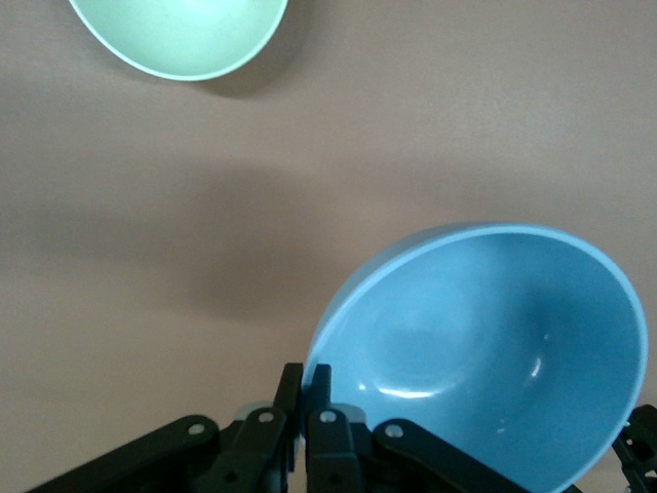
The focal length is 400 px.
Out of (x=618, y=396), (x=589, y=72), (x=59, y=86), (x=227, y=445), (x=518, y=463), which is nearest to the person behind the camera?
(x=227, y=445)

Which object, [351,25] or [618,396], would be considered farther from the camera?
[351,25]

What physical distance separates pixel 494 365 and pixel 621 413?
5.3cm

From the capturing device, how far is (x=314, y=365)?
142 millimetres

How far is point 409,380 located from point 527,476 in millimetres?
62

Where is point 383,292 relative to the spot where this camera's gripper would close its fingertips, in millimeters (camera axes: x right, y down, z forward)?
(33, -44, 14)

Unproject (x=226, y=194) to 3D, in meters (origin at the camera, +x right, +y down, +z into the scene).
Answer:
(-0.087, -0.047, 0.329)

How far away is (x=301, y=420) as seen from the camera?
0.140m

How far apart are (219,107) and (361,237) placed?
0.158 metres

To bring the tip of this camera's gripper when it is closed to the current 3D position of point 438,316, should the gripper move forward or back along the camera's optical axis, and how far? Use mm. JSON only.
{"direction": "forward", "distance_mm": 23}

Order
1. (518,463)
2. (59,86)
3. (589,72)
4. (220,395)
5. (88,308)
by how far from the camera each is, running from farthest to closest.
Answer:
(220,395) > (88,308) > (589,72) > (59,86) > (518,463)

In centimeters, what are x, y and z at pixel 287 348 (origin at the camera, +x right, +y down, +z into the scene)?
(-4.2, 9.3, 38.1)

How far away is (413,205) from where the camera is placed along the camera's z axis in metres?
0.347

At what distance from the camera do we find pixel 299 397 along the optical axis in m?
0.139

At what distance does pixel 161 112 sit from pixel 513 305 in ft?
0.919

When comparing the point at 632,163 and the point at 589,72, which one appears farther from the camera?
the point at 632,163

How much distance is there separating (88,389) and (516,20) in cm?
49.3

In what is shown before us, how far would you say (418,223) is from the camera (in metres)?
0.351

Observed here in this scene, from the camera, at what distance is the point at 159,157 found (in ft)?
1.033

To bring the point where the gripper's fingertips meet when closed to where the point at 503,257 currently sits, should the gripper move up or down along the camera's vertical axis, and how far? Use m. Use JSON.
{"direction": "up", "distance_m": 0.060}

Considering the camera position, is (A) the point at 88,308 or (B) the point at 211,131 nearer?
(B) the point at 211,131

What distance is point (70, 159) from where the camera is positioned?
1.015 ft

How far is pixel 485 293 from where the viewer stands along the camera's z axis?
0.181 meters

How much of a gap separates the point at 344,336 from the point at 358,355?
1.5cm

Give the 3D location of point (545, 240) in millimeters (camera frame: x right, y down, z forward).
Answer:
(81, -4, 149)

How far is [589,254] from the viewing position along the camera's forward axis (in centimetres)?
13.1

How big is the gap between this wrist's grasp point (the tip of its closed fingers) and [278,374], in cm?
23.6
